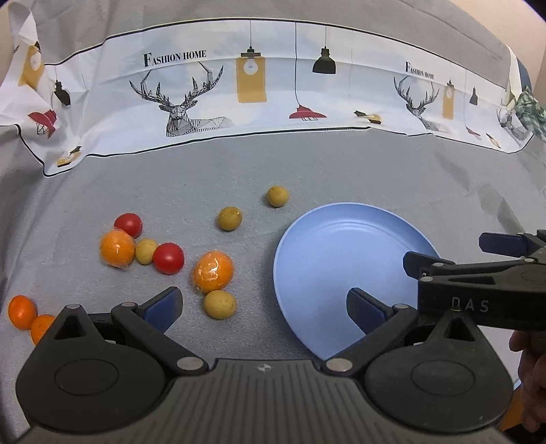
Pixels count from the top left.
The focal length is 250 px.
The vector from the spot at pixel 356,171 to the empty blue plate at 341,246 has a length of 0.159 meters.
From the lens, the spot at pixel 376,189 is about 0.357 meters away.
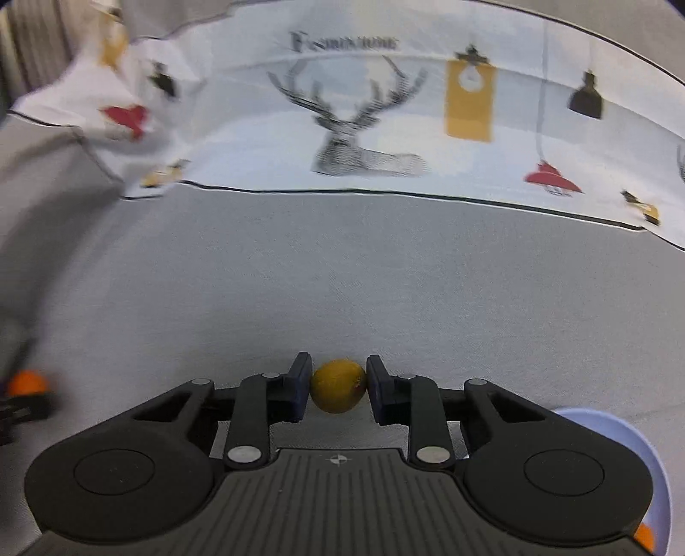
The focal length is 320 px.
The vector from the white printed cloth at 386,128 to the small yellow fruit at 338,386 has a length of 0.337 meters.
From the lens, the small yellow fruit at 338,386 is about 0.127 meters away.
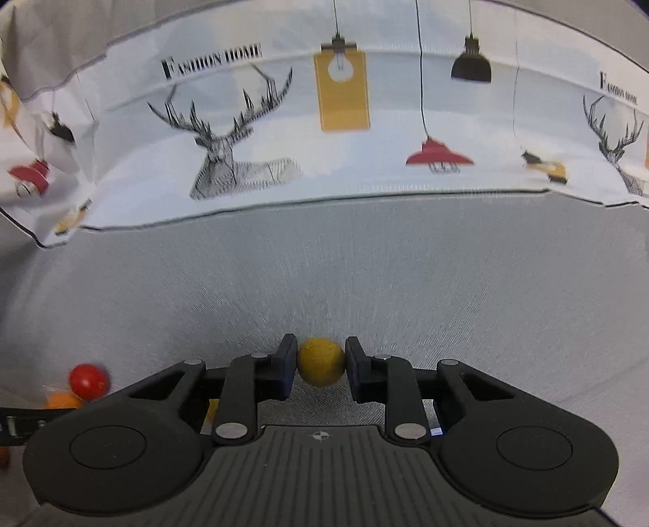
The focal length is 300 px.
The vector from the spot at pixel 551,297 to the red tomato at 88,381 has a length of 0.362 meters.
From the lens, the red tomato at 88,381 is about 0.163 meters away.
